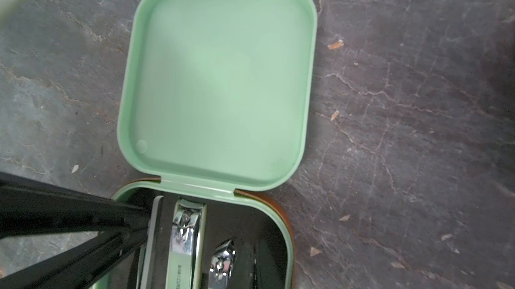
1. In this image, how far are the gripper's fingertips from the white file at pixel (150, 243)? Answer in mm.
68
